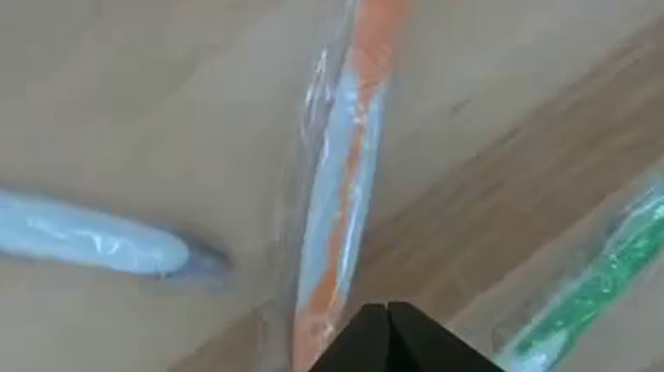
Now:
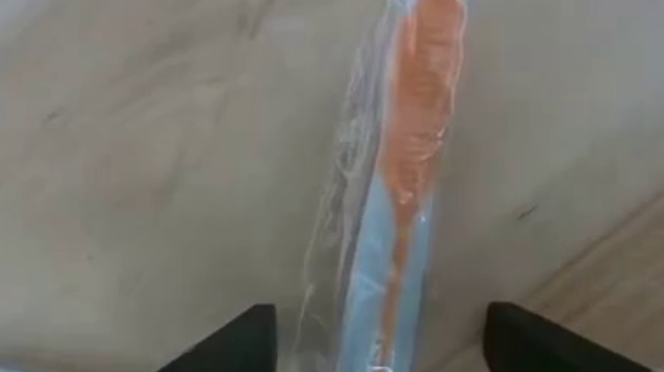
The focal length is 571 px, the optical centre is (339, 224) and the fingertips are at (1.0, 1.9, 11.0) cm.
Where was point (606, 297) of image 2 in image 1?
[517, 175]
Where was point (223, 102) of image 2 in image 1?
[234, 6]
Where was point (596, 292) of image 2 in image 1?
[510, 171]
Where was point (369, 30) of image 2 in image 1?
out of view
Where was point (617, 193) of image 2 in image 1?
[524, 98]
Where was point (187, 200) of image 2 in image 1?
[198, 88]
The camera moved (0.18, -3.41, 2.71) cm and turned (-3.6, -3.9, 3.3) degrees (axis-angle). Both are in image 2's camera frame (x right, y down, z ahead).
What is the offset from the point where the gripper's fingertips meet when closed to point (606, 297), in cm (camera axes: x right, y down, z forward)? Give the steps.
Match in image 1: (517, 175)
Lens distortion: small
Without the rotation = (517, 175) rotated by (3.6, 3.9, -3.3) degrees = (558, 125)
Shift in y = 125 − 297 = -172 px
Pixels from centre = 125 − 224 = -99 px
Depth = (focal length × move down − pixels from centre × move ahead) ÷ shift = (571 × (-3.41) − (-99) × 2.71) ÷ (-172) = (-1947.11 − (-268.29)) ÷ (-172) = -1678.82 ÷ (-172) = 9.8 cm
Right of the camera = (x − centre x) × depth ÷ focal length = (606 − 339) × 9.8 ÷ 571 = 4.6 cm
Down from the camera = (y − centre y) × depth ÷ focal length = (297 − 224) × 9.8 ÷ 571 = 1.3 cm
Offset = (right, down, depth) − fingertips = (4.6, 1.3, 9.8) − (1.0, 1.9, 11.0) = (3.6, -0.6, -1.2) cm
Between the fingers? maybe
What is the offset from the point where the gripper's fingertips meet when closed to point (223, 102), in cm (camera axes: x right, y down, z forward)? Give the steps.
Match in image 1: (234, 6)
Lens distortion: small
Without the rotation = (234, 6) rotated by (3.6, 3.9, -3.3) degrees = (258, -28)
Shift in y = -28 − 102 = -130 px
Pixels from centre = -28 − 224 = -252 px
Depth = (focal length × move down − pixels from centre × move ahead) ÷ shift = (571 × (-3.41) − (-252) × 2.71) ÷ (-130) = (-1947.11 − (-682.92)) ÷ (-130) = -1264.19 ÷ (-130) = 9.7 cm
Right of the camera = (x − centre x) × depth ÷ focal length = (223 − 339) × 9.7 ÷ 571 = -2.0 cm
Down from the camera = (y − centre y) × depth ÷ focal length = (102 − 224) × 9.7 ÷ 571 = -2.1 cm
Offset = (right, down, depth) − fingertips = (-2.0, -2.1, 9.7) − (1.0, 1.9, 11.0) = (-3.0, -4.0, -1.3) cm
Between the fingers? no
